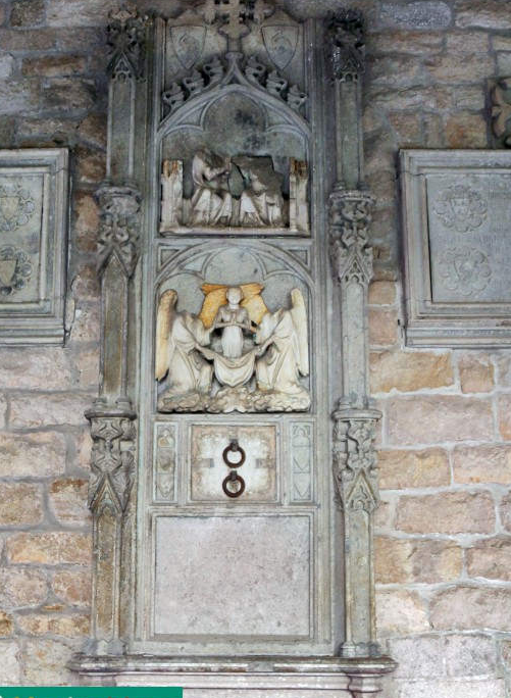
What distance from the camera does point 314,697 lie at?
541cm

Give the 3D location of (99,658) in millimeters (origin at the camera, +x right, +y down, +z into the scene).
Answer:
(-734, 1456, 5366)

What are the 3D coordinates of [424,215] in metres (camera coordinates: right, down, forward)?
(0.93, -0.73, 6.25)

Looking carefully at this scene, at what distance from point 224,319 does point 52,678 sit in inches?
78.8

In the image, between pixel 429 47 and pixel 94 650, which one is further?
pixel 429 47

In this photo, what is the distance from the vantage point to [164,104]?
6.37 metres

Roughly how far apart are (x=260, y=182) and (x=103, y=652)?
8.54 feet

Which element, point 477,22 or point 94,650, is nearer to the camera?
point 94,650

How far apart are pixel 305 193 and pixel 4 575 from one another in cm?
257

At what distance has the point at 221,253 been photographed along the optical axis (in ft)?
20.3

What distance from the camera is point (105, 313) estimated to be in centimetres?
589

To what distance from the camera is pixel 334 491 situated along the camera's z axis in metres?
5.73

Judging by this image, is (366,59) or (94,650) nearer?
(94,650)

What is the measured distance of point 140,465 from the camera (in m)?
5.80

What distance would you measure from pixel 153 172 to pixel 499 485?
8.19 ft

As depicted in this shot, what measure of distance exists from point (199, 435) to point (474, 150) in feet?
7.26

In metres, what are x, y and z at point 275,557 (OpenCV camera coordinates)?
(0.10, 1.04, 5.71)

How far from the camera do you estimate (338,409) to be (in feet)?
18.9

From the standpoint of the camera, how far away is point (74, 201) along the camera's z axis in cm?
633

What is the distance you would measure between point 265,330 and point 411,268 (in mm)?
868

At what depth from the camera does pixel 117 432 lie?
18.5 ft
